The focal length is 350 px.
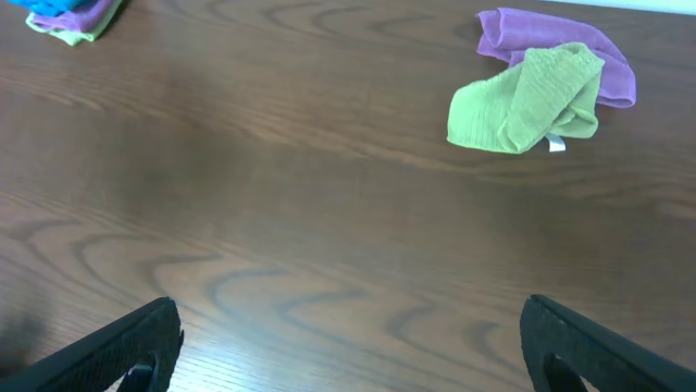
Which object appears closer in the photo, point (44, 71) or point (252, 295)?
point (252, 295)

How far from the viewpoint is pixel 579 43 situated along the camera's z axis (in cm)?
49.0

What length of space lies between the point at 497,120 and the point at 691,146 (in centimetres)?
25.5

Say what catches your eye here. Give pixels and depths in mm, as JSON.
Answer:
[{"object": "green cloth", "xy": [521, 103], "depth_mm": 462}]

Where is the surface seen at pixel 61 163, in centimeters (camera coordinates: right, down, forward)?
(-44.1, -4.7, 54.3)

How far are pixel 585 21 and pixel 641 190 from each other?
0.954ft

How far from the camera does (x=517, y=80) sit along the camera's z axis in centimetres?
48.3

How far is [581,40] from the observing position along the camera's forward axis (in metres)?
0.49

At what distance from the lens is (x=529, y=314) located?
0.09m

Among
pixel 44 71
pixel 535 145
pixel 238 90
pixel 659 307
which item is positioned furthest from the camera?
pixel 44 71

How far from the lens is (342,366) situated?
16.12 inches

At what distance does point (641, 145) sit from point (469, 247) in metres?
0.28

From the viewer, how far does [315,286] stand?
444mm

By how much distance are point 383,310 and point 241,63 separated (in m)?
0.45

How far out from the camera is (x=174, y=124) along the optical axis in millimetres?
552

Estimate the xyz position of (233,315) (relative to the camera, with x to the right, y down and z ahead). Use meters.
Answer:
(-0.140, 0.151, 0.441)

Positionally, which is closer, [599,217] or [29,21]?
[599,217]

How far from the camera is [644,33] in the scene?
0.54m
